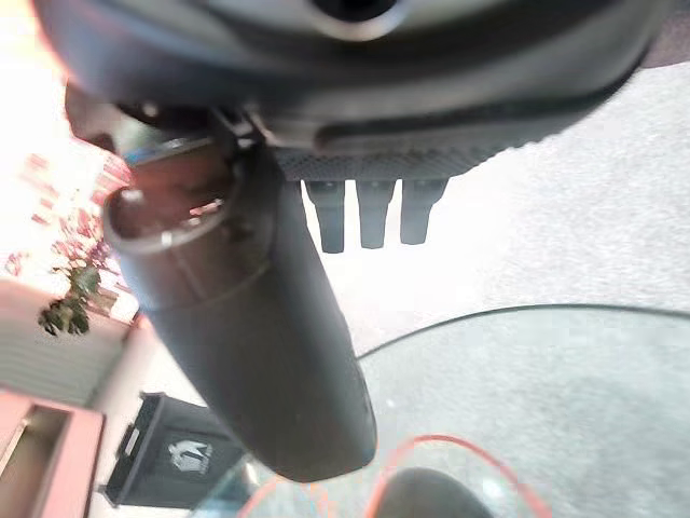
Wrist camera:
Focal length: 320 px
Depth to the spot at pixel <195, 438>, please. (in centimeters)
74.7 cm
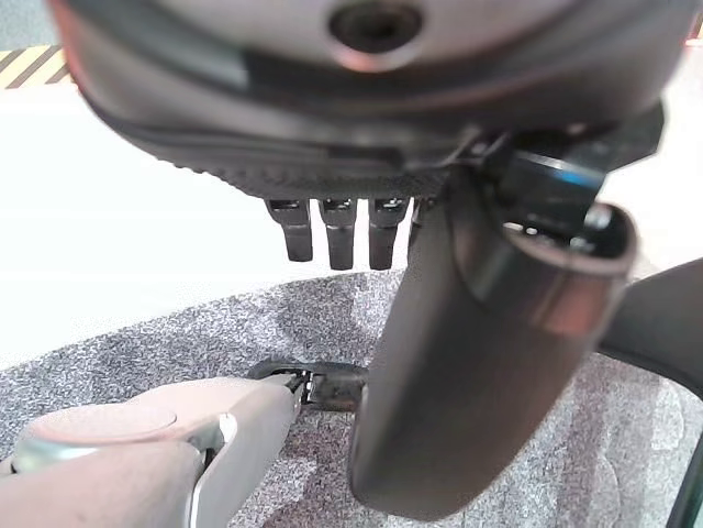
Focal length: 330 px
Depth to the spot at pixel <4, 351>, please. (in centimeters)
42.7 cm
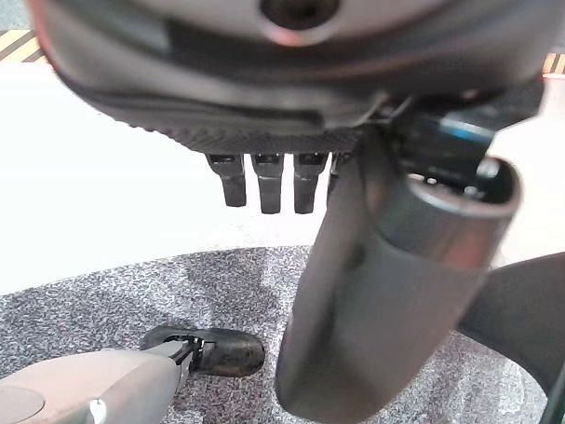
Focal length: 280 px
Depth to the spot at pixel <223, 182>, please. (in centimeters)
16.1 cm
